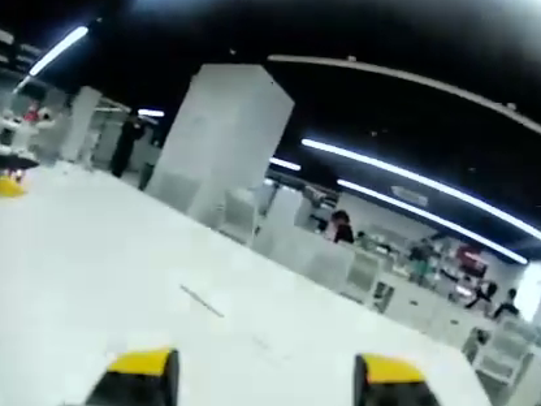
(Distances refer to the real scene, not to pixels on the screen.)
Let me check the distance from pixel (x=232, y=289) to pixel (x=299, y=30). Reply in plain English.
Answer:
Pixel (x=232, y=289) and pixel (x=299, y=30) sit about 2.79 m from each other.
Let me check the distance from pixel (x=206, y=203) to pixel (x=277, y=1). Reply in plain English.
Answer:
Pixel (x=206, y=203) and pixel (x=277, y=1) sit about 2.29 m from each other.
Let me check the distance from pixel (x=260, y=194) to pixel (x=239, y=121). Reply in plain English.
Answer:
Pixel (x=260, y=194) and pixel (x=239, y=121) sit about 0.96 m from each other.
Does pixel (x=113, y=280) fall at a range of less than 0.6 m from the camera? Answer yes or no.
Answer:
yes
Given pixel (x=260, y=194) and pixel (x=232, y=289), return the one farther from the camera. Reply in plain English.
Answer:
Of pixel (x=260, y=194) and pixel (x=232, y=289), the camera is farther from pixel (x=260, y=194).
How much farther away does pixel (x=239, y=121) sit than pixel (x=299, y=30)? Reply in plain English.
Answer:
Seen from the camera, pixel (x=239, y=121) lies further off than pixel (x=299, y=30) by about 0.78 m.
